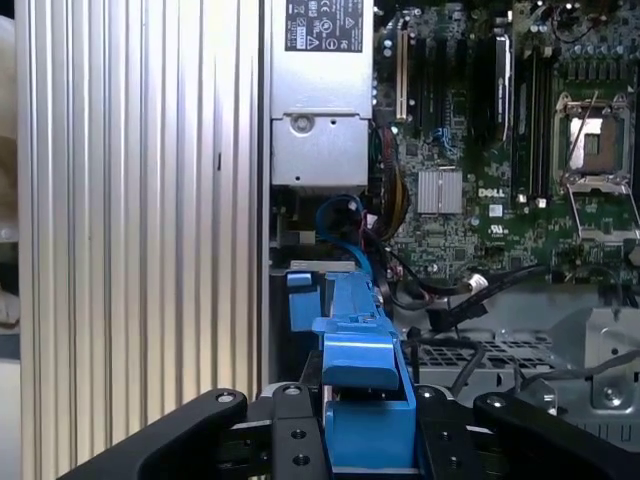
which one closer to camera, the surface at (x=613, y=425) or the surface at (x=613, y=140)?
The surface at (x=613, y=425).
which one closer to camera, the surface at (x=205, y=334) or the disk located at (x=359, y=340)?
The disk located at (x=359, y=340).
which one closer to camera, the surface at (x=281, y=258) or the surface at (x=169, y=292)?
The surface at (x=281, y=258).
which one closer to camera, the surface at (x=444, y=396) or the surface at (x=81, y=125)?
The surface at (x=444, y=396).
